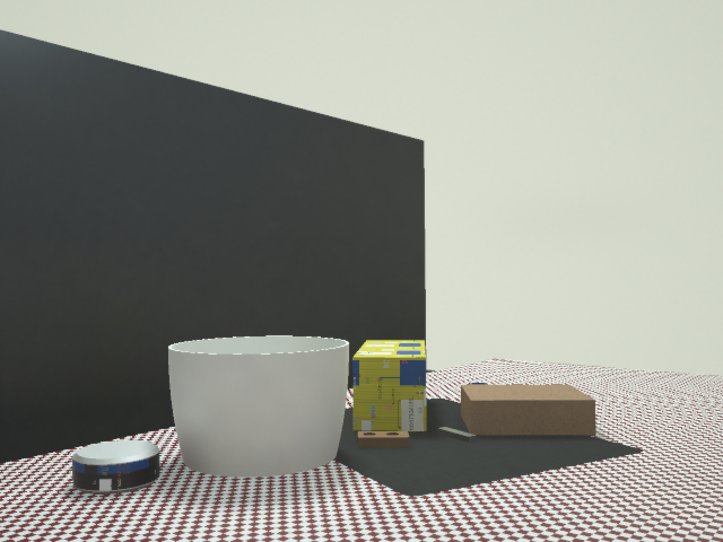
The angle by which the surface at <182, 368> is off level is 88 deg.
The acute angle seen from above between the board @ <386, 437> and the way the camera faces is 89 deg.
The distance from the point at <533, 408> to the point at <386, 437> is 203 millimeters.
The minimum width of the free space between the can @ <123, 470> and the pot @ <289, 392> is 30 millimeters.
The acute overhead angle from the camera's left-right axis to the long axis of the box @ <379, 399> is 85 deg.
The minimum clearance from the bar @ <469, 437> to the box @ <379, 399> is 17 millimeters.
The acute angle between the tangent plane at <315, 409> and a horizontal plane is 83 deg.
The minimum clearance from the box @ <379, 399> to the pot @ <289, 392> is 59 millimeters.
